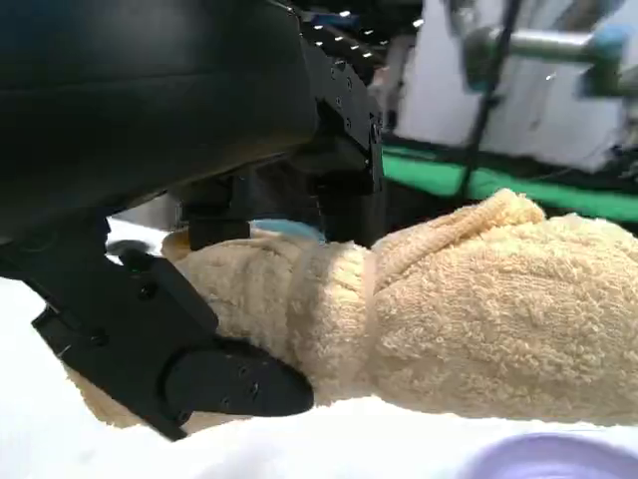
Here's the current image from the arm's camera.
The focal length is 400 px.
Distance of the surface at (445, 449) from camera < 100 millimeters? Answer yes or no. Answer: No.
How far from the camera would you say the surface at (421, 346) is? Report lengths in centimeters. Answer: From where the picture was taken, the surface at (421, 346) is about 10.2 centimeters away.
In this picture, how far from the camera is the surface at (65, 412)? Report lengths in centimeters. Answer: Looking through the camera, the surface at (65, 412) is about 25.8 centimeters away.
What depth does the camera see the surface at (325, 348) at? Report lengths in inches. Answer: The z-distance from the camera to the surface at (325, 348) is 4.1 inches.
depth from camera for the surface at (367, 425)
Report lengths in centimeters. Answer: The surface at (367, 425) lies at roughly 27.6 centimeters from the camera.
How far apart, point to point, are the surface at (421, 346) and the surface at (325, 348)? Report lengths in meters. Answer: The vector from the surface at (421, 346) to the surface at (325, 348) has a length of 0.025 meters.
